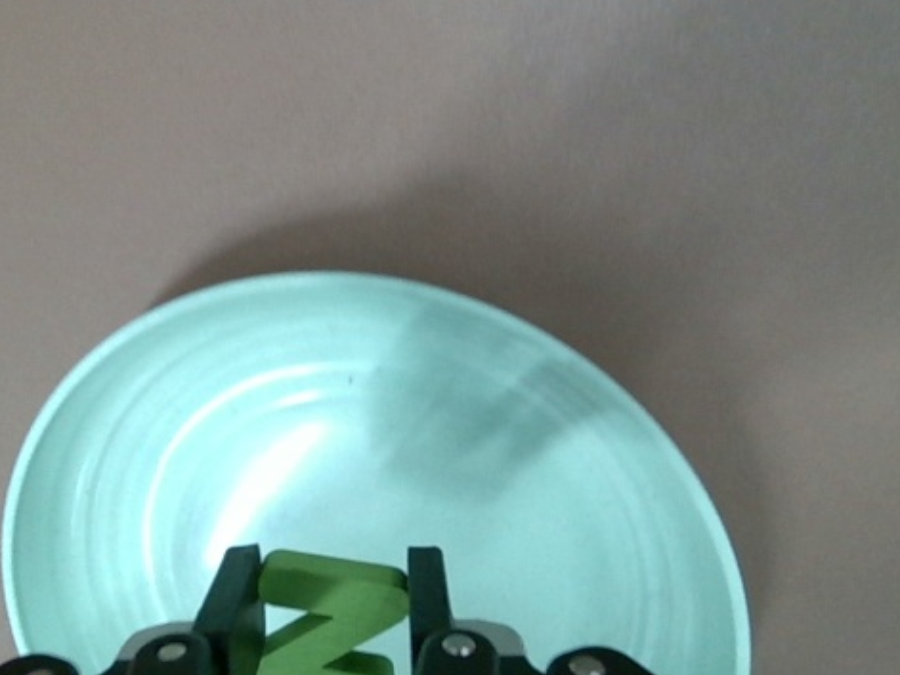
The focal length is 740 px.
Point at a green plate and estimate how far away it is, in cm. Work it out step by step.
Location: (329, 413)
Endpoints: (20, 459), (715, 514)
Apparent size = √((715 - 20)² + (514 - 459)²) = 697 px
Actual size ≈ 17.5 cm
Distance = focal length × actual size / apparent size = 740 × 17.5 / 697 = 18.6 cm
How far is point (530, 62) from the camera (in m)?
0.173
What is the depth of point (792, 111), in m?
0.166
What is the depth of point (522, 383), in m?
0.180
